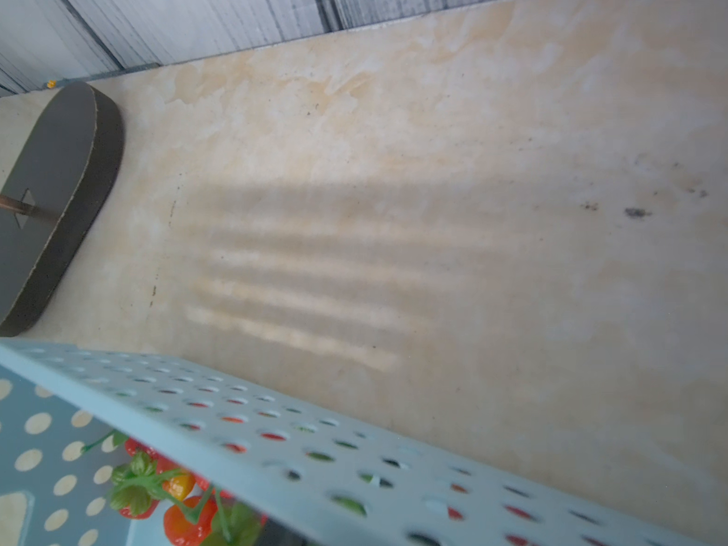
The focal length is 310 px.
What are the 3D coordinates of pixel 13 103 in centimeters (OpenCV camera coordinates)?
(-41.0, -18.5, 34.8)

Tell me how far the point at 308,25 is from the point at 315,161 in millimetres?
83

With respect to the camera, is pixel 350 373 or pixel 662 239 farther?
pixel 350 373

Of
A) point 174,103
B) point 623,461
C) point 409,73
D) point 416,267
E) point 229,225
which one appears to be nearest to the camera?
point 623,461

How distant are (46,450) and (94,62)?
317 mm

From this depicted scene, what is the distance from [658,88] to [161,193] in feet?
0.844

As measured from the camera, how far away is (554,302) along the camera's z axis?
0.111 metres

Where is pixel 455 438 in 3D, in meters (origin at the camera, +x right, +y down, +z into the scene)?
(0.033, 0.056, 0.114)

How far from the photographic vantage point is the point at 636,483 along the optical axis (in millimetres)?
94

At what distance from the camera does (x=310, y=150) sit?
16.7 cm

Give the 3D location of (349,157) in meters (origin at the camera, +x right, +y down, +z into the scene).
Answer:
(-0.008, -0.053, 0.156)

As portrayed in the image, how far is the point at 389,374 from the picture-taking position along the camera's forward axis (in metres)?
0.127

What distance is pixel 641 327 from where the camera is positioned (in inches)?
3.97

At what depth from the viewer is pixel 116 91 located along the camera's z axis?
0.258 meters

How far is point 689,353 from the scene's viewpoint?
96mm

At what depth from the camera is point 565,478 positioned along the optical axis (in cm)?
10.0

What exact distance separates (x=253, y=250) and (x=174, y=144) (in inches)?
4.39

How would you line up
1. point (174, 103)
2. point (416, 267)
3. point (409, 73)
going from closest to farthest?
point (416, 267) < point (409, 73) < point (174, 103)

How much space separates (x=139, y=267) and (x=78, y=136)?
0.116m

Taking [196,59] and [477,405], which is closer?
[477,405]

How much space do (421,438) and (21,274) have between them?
1.003 feet

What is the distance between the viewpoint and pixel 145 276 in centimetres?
20.0

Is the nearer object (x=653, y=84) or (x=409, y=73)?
(x=653, y=84)
